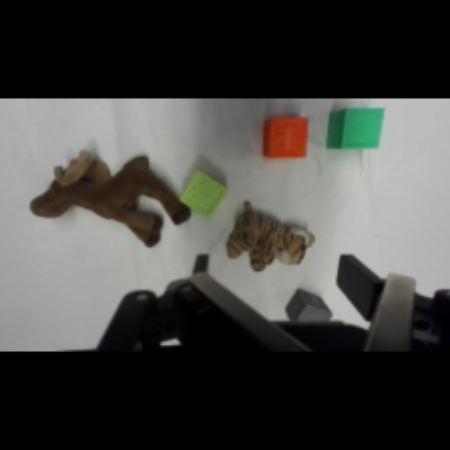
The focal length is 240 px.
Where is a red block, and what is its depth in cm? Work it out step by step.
Position in the image: (286, 137)
Edges: (286, 117), (286, 157)
Size in the image = 157 - 117 = 40 px
True size ~ 5.4 cm
Depth = focal length * true size / size in the image = 240 * 5.4 / 40 = 32.4 cm
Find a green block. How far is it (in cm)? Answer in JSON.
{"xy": [356, 127], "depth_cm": 34.3}
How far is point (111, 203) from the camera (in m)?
0.358
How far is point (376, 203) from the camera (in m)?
0.430
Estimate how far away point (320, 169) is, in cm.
40.9
